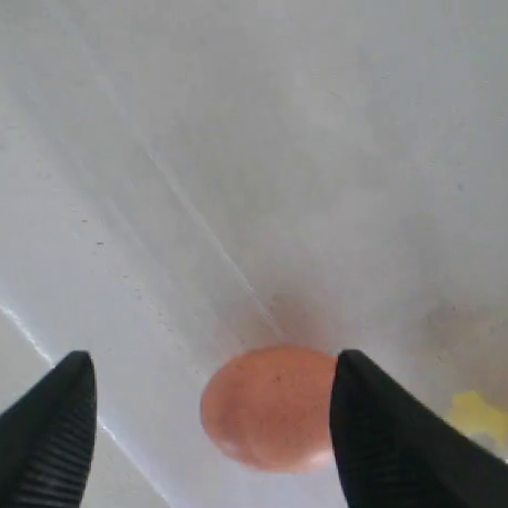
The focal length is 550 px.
Question: How far do the fingertips need to slide left or right to match up with the brown egg at (x=267, y=400)? Tell me briefly.
Answer: 1.6 cm to the right, more or less.

Question: In the image seen by the wrist camera, must the arm shift upward or downward to aim at the brown egg at (x=267, y=400)? Answer in a sentence.
Answer: Move the hand down.

Question: Along the gripper's pointing direction, how far is the fingertip plane from the brown egg at (x=267, y=400)? Tell me briefly.
Answer: 4.6 cm.

